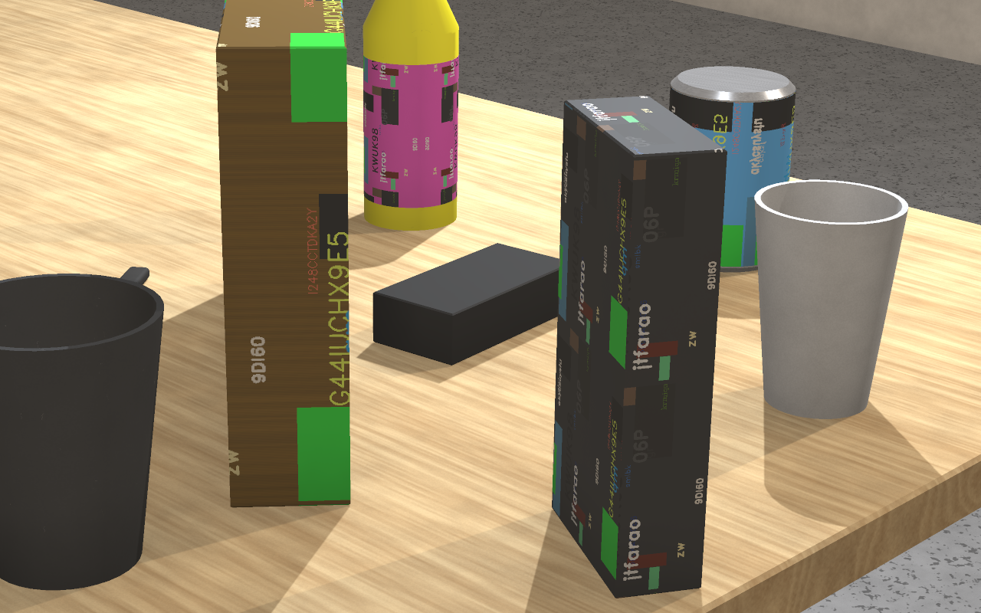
Operator: How far off is the cup @ (75, 426) from the box @ (636, 340) (m)? Round it. Leave out the unit.
Robot: 0.22
Operator: How far off is pixel (106, 483) from pixel (752, 251) (m)? Round it. Leave out the unit.
Robot: 0.51
Operator: How far off is pixel (381, 304) from pixel (349, 109) (m)? Round it. Leave out the unit.
Robot: 0.50
Operator: How far off is pixel (680, 50) from pixel (362, 149) (m)? Round it. Leave out the unit.
Robot: 3.52
Operator: Is distance camera to pixel (381, 304) smaller than 2 m? (Y/N)
Robot: Y
